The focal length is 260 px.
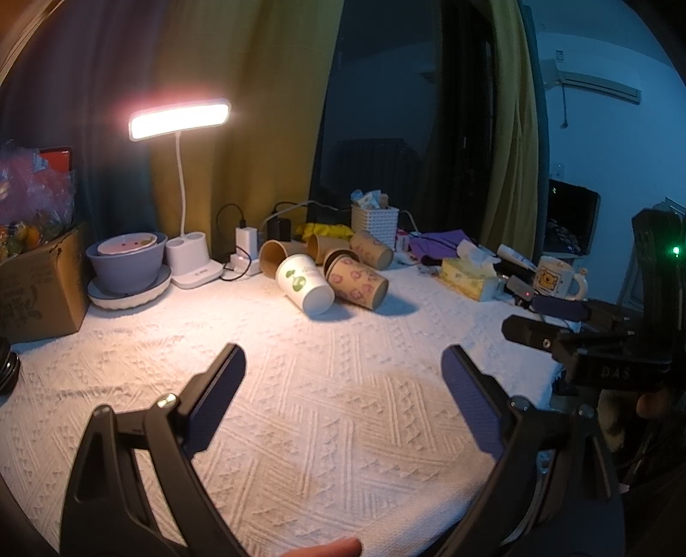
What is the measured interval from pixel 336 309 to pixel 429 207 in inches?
37.72

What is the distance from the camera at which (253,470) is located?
6.09 inches

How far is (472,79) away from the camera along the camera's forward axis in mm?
894

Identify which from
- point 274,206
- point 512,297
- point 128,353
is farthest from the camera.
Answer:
point 274,206

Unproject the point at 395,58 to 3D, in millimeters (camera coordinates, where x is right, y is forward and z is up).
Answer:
(215, 764, 879)

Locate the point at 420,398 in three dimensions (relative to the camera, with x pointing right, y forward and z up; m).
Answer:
(0.082, 0.245, -0.126)

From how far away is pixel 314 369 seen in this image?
0.280 metres

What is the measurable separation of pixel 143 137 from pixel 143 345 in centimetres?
28.3

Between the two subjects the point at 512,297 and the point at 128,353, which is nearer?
the point at 128,353

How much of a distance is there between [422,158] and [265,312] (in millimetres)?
1019

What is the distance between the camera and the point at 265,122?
1.525 feet

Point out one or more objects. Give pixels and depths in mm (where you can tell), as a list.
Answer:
- cardboard box (38, 287)
- lit desk lamp (188, 266): 447 mm

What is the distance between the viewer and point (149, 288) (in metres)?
0.352

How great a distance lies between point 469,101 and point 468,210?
55.6cm

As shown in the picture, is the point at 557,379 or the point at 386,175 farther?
the point at 386,175

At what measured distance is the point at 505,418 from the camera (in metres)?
0.062

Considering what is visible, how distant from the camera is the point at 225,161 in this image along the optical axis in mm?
467

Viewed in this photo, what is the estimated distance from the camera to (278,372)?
26.8 centimetres
